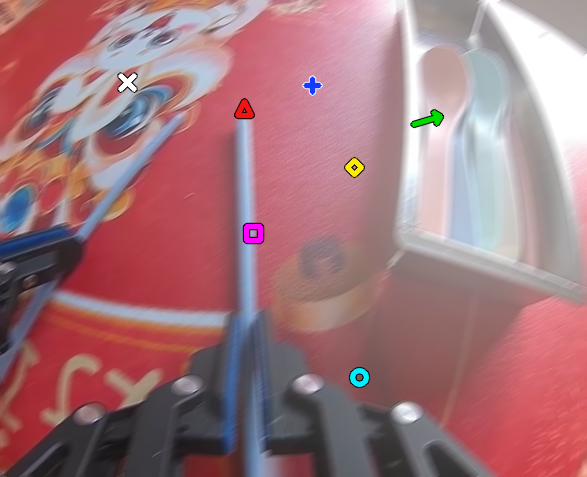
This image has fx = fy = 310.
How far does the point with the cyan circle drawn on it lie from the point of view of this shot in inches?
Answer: 4.7 inches
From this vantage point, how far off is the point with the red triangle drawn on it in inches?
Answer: 7.0 inches
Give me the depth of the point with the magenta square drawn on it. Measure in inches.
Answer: 5.7 inches
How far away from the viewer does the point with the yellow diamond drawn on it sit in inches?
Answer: 6.3 inches
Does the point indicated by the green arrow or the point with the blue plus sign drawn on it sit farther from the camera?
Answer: The point with the blue plus sign drawn on it
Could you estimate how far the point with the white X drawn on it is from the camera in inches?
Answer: 7.9 inches
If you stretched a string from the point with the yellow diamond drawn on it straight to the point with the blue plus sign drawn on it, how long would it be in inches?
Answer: 2.7 inches
